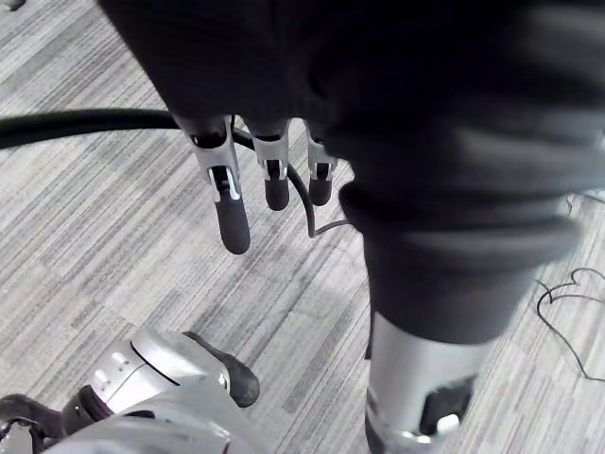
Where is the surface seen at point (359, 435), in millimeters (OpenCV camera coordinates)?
(98, 399, 573)

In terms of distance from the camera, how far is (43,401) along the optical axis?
473mm

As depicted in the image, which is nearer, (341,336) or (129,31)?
(129,31)

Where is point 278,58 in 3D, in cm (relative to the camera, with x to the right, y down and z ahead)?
(-0.7, -3.9, 6.3)

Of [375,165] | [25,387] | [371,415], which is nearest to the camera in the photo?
[375,165]

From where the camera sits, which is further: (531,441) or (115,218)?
(531,441)

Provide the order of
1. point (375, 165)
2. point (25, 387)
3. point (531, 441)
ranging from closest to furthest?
1. point (375, 165)
2. point (25, 387)
3. point (531, 441)

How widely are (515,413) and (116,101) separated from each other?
43.74 inches

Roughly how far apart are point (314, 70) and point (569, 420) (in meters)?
1.103

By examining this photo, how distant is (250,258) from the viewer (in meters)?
0.553

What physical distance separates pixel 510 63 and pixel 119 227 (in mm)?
619

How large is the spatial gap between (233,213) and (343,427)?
579mm

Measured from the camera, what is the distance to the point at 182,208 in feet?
1.794

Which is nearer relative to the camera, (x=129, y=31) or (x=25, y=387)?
(x=129, y=31)

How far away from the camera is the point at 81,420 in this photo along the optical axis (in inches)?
10.23

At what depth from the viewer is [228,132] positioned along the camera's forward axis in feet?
0.404

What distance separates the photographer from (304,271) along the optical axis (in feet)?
1.873

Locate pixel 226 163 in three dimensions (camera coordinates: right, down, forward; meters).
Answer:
(-0.041, -0.035, 0.138)

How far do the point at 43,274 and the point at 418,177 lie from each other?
2.176ft

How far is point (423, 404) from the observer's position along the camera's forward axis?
0.065 meters

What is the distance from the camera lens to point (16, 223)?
19.57 inches

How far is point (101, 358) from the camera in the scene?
500 mm

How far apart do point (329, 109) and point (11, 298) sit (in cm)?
67.3
